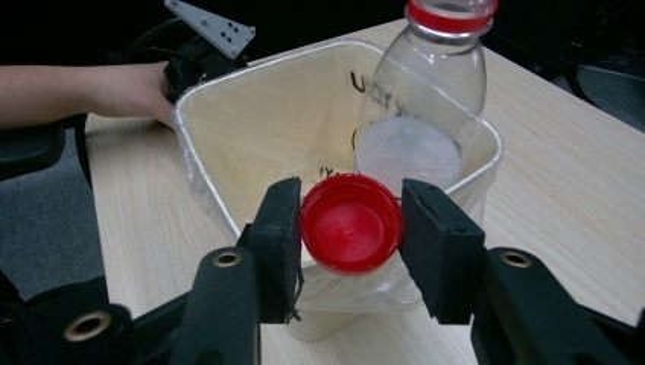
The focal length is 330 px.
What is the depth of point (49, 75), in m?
0.32
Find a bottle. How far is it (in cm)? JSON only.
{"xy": [420, 122], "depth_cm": 14.7}
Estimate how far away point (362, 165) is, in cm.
18.2
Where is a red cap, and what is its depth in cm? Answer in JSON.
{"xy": [458, 15], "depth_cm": 11.7}
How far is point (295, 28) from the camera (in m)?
0.69
